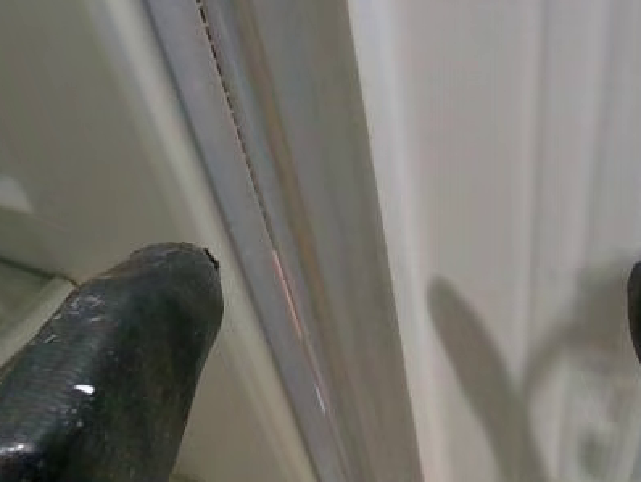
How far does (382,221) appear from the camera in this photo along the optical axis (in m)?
0.171

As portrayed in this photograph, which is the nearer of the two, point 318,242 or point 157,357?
point 157,357

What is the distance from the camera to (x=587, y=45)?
0.355 ft

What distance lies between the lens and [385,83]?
13.9 centimetres

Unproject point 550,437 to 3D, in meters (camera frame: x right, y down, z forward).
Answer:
(0.083, 0.071, 0.229)

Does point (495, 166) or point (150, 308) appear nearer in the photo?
point (150, 308)

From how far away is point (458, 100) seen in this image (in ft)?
0.431

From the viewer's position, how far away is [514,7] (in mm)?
112

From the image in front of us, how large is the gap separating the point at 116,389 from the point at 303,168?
112 millimetres

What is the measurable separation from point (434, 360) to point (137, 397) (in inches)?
5.87

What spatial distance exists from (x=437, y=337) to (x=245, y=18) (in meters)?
0.109

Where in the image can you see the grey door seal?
(264, 260)

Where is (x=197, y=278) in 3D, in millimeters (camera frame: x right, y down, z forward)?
(-17, 5, 96)

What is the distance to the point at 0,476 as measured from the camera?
0.191ft

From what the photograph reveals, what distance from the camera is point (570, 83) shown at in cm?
11.4

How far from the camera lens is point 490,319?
0.180 metres

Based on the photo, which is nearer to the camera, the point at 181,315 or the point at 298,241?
the point at 181,315
